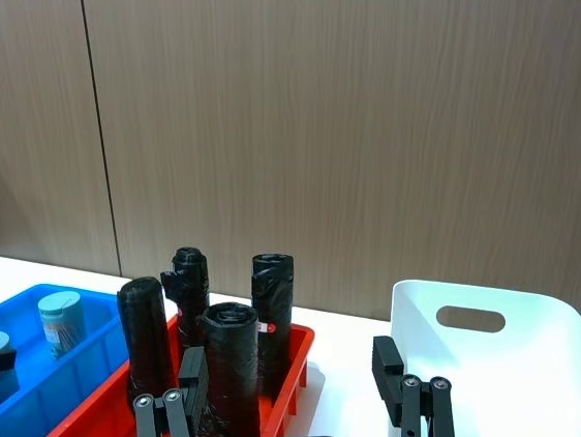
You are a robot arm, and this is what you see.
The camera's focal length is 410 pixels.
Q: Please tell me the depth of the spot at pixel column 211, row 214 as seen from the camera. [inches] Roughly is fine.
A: About 26 in.
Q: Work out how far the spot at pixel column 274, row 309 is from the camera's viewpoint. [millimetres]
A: About 434 mm.
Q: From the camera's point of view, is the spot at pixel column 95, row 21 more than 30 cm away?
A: Yes.
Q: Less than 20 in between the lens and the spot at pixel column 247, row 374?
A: Yes.
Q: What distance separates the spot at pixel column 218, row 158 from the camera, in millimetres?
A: About 624 mm.
